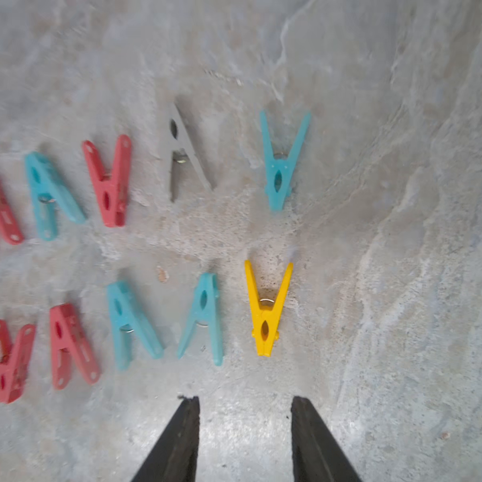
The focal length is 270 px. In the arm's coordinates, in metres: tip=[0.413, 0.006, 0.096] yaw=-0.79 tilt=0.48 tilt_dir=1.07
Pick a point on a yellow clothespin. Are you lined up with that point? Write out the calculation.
Yellow clothespin: pixel (265, 309)
Going straight down, the gripper lands at: (263, 342)
Offset right in the picture ≈ 0.001 m
Offset up in the picture ≈ 0.019 m
Picture right, in the arm's axes = (cos(yaw), sin(yaw)) = (cos(-0.79), sin(-0.79)) = (0.704, -0.710)
Picture up, in the arm's axes = (-sin(yaw), cos(yaw)) = (0.710, 0.704)
Move = offset right × picture right + offset up × picture up = 0.001 × (0.704, -0.710) + 0.019 × (0.710, 0.704) = (0.014, 0.013) m
Target = tip + move = (0.413, 0.006) + (0.014, 0.013) = (0.427, 0.019) m
Length of the move = √(0.014² + 0.013²) = 0.019 m
Lined up (within 0.02 m)? 0.019 < 0.02, so yes
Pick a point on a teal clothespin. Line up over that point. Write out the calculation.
Teal clothespin: pixel (281, 162)
Going straight down, the gripper lands at: (263, 342)
Offset right in the picture ≈ 0.009 m
Offset up in the picture ≈ 0.100 m
Picture right, in the arm's axes = (cos(yaw), sin(yaw)) = (cos(-0.79), sin(-0.79)) = (0.704, -0.710)
Picture up, in the arm's axes = (-sin(yaw), cos(yaw)) = (0.710, 0.704)
Move = offset right × picture right + offset up × picture up = 0.009 × (0.704, -0.710) + 0.100 × (0.710, 0.704) = (0.077, 0.064) m
Target = tip + move = (0.413, 0.006) + (0.077, 0.064) = (0.490, 0.070) m
Length of the move = √(0.077² + 0.064²) = 0.100 m
Lined up already (within 0.02 m)? 0.100 ≥ 0.02, so no
